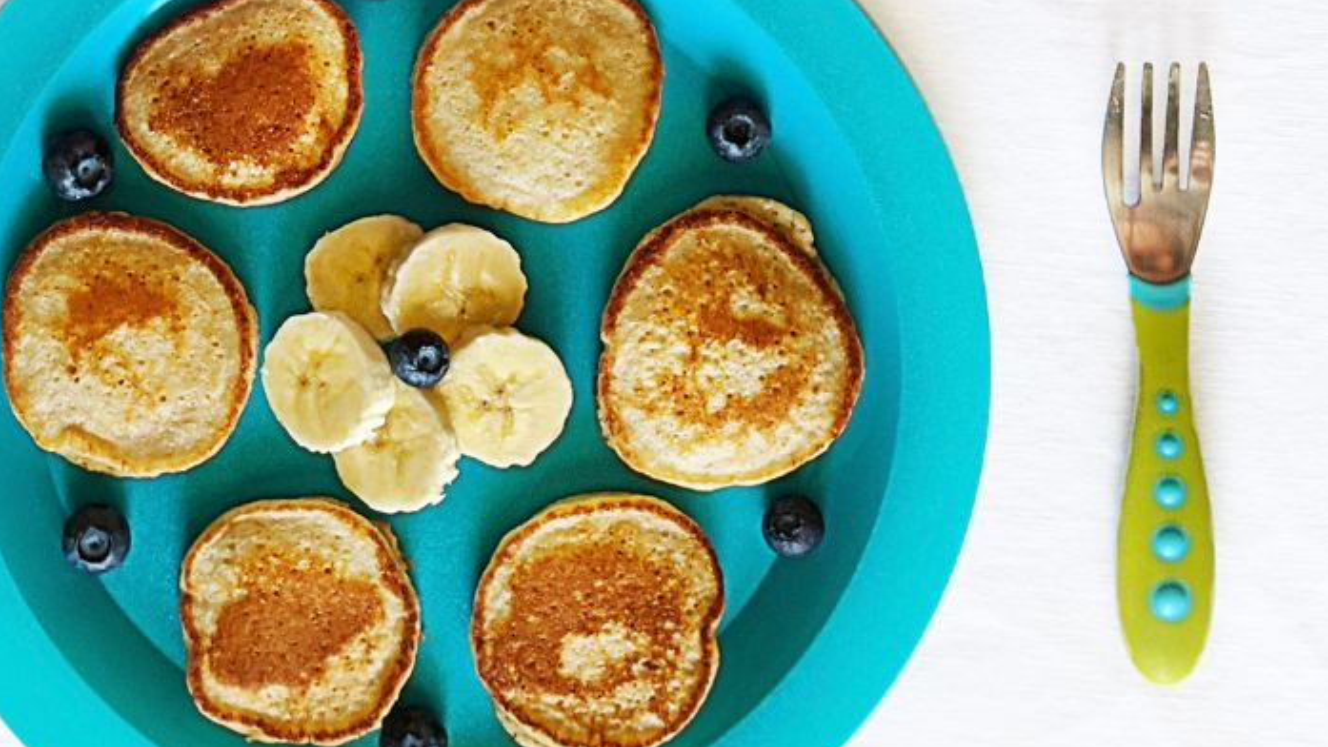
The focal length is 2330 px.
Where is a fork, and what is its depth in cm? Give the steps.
Pixel: (1163, 380)
Opposite edges: (1163, 681), (1174, 61)
Span in the image = √((1174 − 1163)² + (681 − 61)²) = 620 px
Real span ≈ 14.3 cm
Depth = focal length × real span / span in the image = 2330 × 14.3 / 620 = 53.7 cm
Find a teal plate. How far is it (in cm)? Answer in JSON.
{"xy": [124, 618], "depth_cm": 55.1}
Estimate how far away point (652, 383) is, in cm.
53.6
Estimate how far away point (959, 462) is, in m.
0.529
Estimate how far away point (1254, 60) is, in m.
0.540
